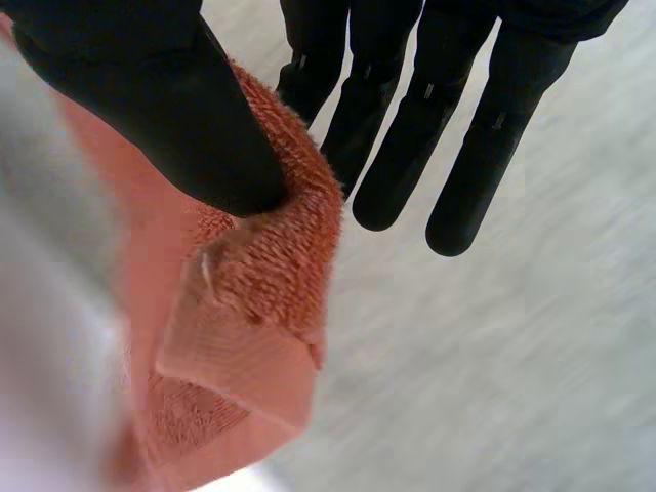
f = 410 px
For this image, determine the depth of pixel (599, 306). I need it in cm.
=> 49.4
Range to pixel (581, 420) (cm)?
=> 48.1
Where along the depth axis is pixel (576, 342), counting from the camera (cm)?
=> 49.2
